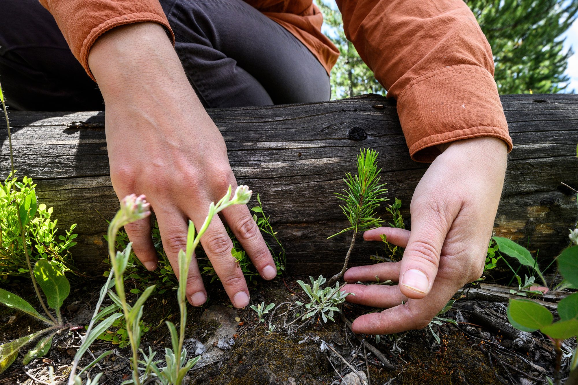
the rolled-up cuff at <450, 110> real width - 0.090 m.
the rolled-up cuff at <450, 110> camera range - 0.305 m.
